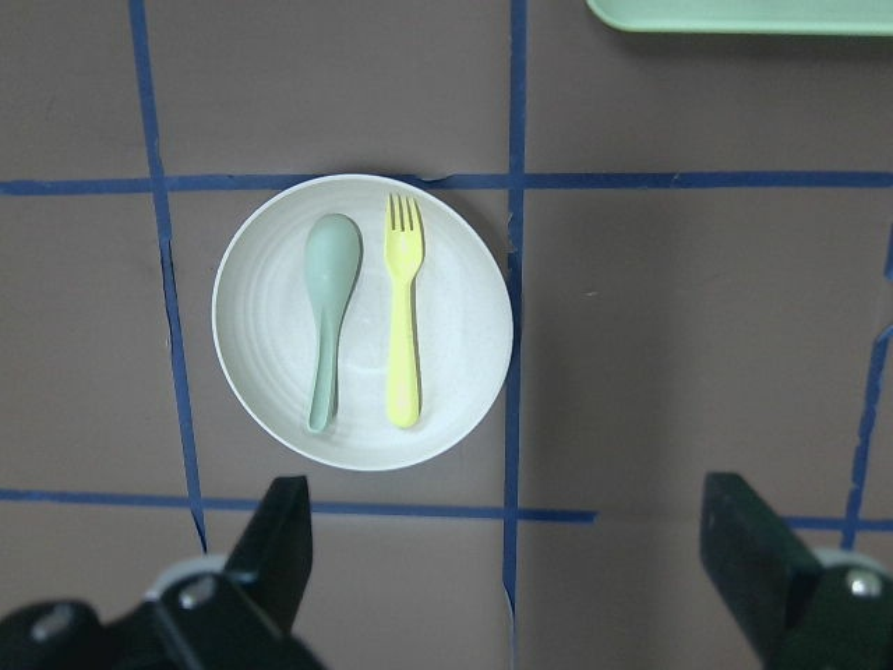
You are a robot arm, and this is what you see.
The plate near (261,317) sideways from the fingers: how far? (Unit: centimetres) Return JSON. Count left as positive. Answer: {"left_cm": 15.4}
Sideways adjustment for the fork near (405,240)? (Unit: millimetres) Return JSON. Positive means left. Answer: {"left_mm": 52}
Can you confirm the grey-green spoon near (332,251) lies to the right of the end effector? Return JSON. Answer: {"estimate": false}
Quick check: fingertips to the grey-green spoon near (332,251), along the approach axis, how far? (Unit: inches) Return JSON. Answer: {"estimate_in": 10.9}
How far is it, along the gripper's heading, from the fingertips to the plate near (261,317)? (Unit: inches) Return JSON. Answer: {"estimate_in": 11.5}
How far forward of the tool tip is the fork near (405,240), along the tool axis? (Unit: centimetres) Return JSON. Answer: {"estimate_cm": 27.8}
